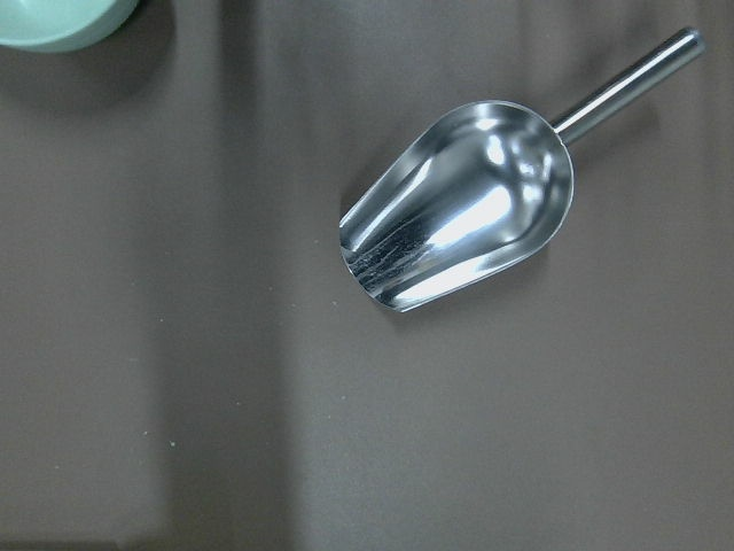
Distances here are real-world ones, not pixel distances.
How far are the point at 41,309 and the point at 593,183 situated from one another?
1.220 feet

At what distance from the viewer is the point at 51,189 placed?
0.346 metres

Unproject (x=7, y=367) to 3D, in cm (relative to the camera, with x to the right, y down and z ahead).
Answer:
(-23.9, 6.2, 35.0)

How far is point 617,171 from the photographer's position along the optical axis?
34.8cm

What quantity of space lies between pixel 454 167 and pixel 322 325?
132mm

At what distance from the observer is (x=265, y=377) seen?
0.351 m

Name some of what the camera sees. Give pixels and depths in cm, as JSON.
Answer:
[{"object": "scoop", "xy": [459, 206], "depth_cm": 32.3}]

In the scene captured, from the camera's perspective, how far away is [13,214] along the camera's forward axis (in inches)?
13.64

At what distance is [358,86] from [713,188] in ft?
0.798

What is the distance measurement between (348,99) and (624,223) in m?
0.199

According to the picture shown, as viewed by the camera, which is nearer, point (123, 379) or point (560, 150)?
point (560, 150)

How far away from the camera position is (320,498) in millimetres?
353

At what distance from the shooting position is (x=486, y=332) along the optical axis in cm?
35.0

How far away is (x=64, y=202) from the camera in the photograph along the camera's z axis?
346 mm

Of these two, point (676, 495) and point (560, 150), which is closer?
point (560, 150)

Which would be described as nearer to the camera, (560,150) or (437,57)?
(560,150)

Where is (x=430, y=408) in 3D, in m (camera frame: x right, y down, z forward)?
(0.041, 0.089, 0.352)

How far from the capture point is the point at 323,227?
0.348 meters
